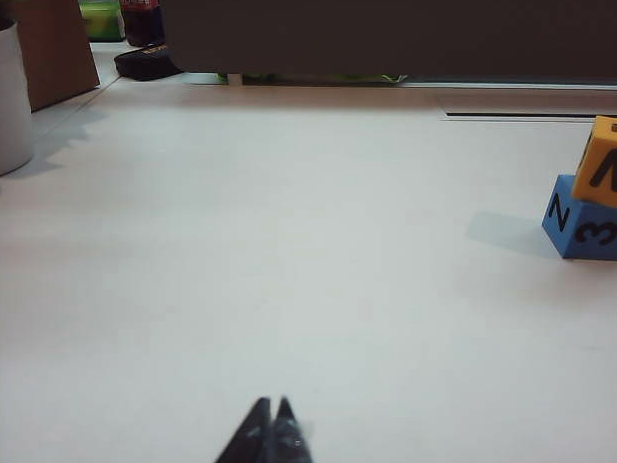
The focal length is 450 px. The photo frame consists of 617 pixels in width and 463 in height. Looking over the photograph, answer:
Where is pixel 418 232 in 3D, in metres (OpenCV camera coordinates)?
(0.096, 0.001, 0.391)

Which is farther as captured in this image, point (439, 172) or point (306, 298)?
point (439, 172)

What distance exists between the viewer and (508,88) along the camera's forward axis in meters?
0.74

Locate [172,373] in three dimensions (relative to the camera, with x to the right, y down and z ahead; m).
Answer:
(-0.080, 0.084, 0.269)

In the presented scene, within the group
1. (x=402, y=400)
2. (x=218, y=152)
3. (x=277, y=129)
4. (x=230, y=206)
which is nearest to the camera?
(x=402, y=400)

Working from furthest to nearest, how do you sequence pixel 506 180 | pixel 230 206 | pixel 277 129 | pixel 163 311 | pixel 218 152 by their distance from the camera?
pixel 277 129 → pixel 218 152 → pixel 506 180 → pixel 230 206 → pixel 163 311

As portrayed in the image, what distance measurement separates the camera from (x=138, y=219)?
16.11 inches

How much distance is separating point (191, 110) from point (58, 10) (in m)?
0.21

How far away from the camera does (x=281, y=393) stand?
0.841 feet

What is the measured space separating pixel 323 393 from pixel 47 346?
17.5cm

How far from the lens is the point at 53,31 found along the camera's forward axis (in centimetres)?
61.8

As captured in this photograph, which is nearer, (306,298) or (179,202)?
(306,298)

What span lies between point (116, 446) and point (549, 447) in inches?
8.64

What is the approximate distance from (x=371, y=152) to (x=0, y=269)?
1.237 ft

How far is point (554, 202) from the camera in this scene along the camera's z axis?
0.37 m

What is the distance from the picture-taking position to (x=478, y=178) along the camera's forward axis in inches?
18.77

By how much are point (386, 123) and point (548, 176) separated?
8.48 inches

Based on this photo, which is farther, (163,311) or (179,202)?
(179,202)

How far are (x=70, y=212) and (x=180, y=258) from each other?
135mm

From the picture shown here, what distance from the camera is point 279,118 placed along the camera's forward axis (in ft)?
2.04

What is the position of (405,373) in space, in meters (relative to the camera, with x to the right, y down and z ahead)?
(0.058, 0.084, 0.267)

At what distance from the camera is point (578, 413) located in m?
0.24

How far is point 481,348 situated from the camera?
0.28 metres
